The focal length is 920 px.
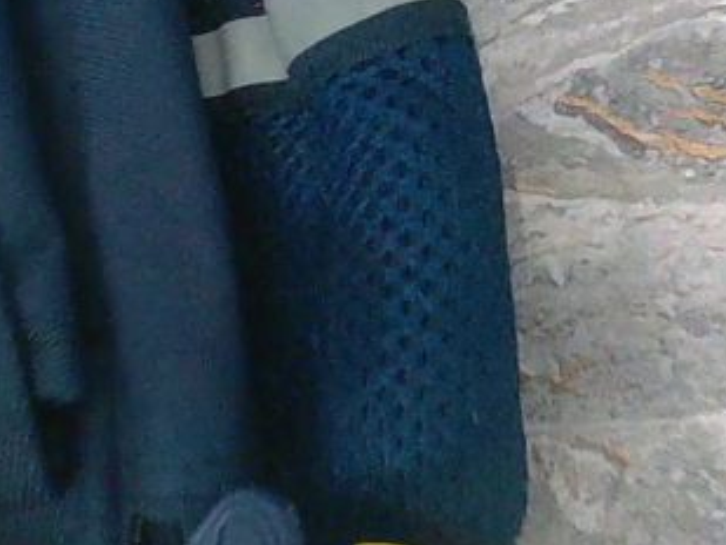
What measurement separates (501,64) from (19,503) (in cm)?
10.2

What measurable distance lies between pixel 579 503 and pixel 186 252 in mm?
73

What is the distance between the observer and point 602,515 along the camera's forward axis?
148 mm

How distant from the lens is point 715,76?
149 millimetres

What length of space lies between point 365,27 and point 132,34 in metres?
0.033

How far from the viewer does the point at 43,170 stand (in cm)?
13.1

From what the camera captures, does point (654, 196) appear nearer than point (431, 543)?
No

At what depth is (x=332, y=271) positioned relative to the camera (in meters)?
0.123

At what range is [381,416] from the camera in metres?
0.116

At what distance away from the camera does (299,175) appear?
12.8cm

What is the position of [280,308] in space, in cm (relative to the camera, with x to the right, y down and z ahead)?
(-1.2, 0.5, 13.1)

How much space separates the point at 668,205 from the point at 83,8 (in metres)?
0.093

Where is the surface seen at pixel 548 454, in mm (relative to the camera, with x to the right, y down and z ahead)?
(28, 28, 150)

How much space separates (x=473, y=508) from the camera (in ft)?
0.378

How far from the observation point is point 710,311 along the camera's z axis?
14.7 cm

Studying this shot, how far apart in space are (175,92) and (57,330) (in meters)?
0.038

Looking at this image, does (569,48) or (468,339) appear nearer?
(468,339)

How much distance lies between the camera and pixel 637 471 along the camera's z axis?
14.8cm

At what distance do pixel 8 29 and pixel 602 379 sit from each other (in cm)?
10.6

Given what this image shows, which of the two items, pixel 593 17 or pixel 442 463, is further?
pixel 593 17

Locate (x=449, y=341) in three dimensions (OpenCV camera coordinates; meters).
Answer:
(0.010, 0.008, 0.115)
